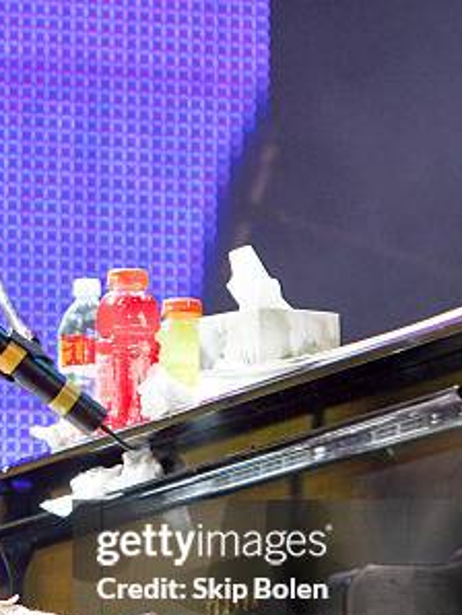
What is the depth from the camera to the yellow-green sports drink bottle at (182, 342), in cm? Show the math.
Edges: (182, 296), (181, 383)
Physical size parallel to the image plane ≈ 15.3 cm
Size in the image = √((182 - 181)² + (383 - 296)²) = 87 px
Focal length ≈ 4180 px
Depth = focal length × physical size / size in the image = 4180 × 15.3 / 87 = 735.1 cm
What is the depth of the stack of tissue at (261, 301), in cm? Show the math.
Edges: (199, 326), (340, 326)
Physical size parallel to the image plane ≈ 23.4 cm
Size in the image = 340 - 199 = 141 px
Depth = focal length × physical size / size in the image = 4180 × 23.4 / 141 = 693.7 cm
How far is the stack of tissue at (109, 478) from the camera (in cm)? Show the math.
Edges: (40, 507), (156, 457)
Physical size parallel to the image plane ≈ 21.0 cm
Size in the image = √((156 - 40)² + (507 - 457)²) = 126 px
Depth = focal length × physical size / size in the image = 4180 × 21.0 / 126 = 696.7 cm
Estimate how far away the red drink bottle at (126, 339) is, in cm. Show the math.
Edges: (126, 268), (126, 426)
Physical size parallel to the image plane ≈ 29.5 cm
Size in the image = 426 - 268 = 158 px
Depth = focal length × physical size / size in the image = 4180 × 29.5 / 158 = 780.4 cm
